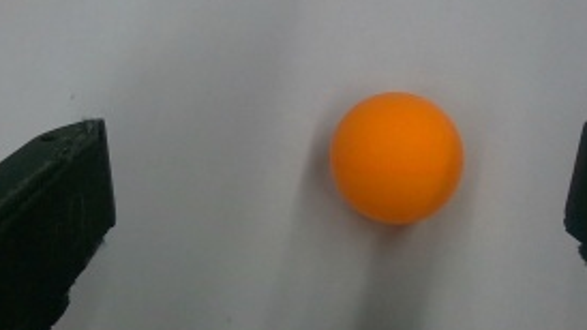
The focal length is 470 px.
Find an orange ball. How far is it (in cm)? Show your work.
Location: (397, 153)
Opposite edges: (350, 111), (443, 204)
Apparent span = √((443 - 350)² + (204 - 111)²) = 132 px
Physical span ≈ 3.8 cm
Distance = focal length × physical span / apparent span = 470 × 3.8 / 132 = 13.5 cm
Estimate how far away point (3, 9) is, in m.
0.210
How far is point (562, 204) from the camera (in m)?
0.159
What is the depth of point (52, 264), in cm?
6.4
